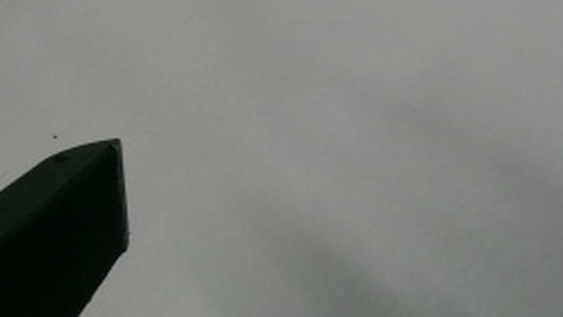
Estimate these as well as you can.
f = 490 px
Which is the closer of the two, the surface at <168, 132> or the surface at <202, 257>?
the surface at <202, 257>

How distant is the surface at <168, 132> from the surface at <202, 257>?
0.066 metres

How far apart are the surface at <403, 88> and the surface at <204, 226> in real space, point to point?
0.093 metres

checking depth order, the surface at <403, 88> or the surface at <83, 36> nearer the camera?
the surface at <403, 88>

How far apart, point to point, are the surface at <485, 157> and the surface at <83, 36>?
0.237 metres

